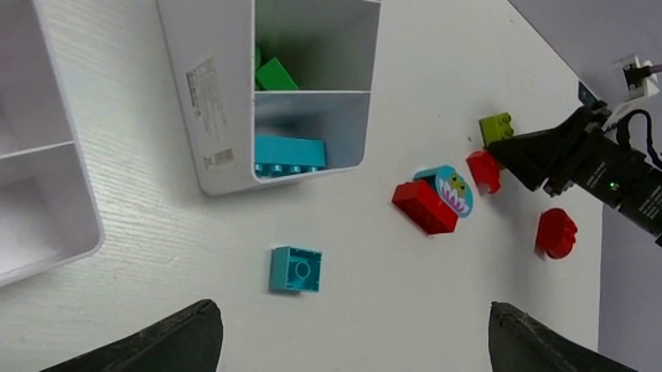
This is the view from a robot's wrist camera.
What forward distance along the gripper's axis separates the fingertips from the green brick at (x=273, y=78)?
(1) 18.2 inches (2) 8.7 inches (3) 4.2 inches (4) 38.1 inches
(2) 8.7 inches

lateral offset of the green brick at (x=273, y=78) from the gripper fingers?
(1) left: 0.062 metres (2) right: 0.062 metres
(1) left: 0.062 metres

